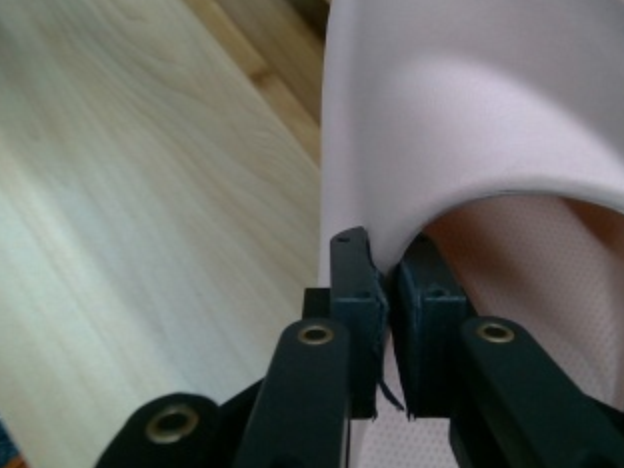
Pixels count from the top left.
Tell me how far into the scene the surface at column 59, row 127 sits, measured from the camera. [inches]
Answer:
About 14.7 in.
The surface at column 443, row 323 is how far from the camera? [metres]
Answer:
0.078 m from the camera.
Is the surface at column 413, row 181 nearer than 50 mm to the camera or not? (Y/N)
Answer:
N
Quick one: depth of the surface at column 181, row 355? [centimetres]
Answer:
Maybe 33.7 cm.
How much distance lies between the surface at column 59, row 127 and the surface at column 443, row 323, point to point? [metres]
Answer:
Roughly 0.392 m in a straight line.
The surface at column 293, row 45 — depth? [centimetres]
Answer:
39.3 cm, roughly.
